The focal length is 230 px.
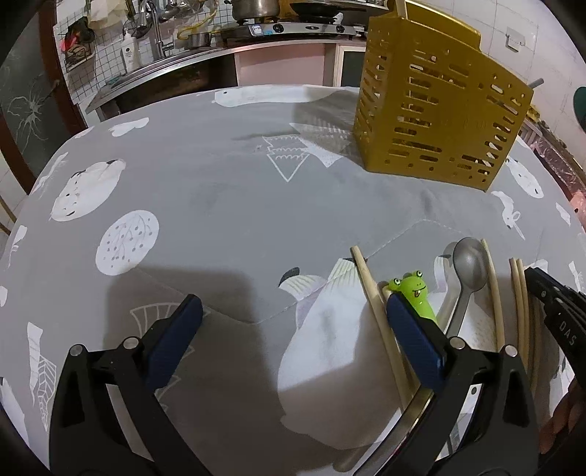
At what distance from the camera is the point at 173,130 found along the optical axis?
218 mm

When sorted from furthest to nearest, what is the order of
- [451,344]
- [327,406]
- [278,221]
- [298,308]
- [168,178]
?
[168,178] > [278,221] > [298,308] > [327,406] > [451,344]

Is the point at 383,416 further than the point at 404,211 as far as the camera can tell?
No

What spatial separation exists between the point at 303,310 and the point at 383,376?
5.6cm

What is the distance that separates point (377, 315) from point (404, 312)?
0.074 ft

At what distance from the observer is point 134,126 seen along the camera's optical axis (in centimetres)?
23.8

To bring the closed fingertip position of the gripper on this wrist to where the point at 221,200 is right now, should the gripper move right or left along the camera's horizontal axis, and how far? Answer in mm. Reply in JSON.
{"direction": "left", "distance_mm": 50}

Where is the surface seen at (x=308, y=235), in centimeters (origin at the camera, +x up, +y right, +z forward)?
(-0.1, 1.0, 14.0)

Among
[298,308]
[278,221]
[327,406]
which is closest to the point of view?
[327,406]

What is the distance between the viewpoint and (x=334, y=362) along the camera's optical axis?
9.7 centimetres

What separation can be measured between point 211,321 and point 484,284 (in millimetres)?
178

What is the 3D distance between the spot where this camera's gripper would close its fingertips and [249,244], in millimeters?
39

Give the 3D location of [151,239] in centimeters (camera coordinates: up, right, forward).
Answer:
(-0.4, -9.8, 13.6)

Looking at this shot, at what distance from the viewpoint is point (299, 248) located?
0.442ft

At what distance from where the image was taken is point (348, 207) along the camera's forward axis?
0.15 m

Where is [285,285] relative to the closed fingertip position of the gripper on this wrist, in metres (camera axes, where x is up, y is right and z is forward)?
(0.006, -0.004, -0.009)

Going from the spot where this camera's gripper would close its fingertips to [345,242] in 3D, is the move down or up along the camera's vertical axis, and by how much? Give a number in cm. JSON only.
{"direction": "up", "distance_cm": 2.9}

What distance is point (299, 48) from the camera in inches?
32.80

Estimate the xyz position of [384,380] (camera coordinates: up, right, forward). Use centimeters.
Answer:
(-7.4, 4.6, 8.9)

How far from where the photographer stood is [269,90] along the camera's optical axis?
26.1 cm

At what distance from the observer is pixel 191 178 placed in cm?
16.9

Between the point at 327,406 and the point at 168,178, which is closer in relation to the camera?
the point at 327,406

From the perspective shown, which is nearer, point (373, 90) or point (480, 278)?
point (480, 278)

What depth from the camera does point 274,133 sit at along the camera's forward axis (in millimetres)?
204

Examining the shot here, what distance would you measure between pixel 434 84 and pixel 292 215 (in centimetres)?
14.0

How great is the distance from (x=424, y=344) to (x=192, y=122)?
28.7 cm
